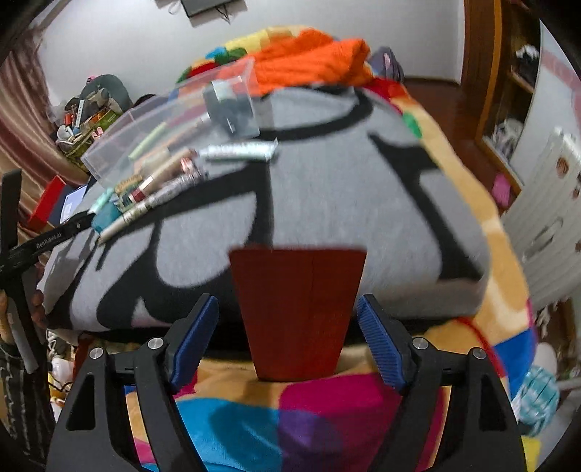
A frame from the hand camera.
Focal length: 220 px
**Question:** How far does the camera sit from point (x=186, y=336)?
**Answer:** ~7.3 cm.

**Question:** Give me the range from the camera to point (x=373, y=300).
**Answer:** ~9.9 cm.

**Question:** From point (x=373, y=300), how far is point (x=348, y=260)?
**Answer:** ~3.2 cm.

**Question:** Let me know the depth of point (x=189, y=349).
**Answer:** ~7.1 cm.

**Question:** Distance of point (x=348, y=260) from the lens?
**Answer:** ~8.2 cm.

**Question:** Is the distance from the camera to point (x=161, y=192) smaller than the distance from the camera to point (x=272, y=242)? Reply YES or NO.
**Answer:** NO.

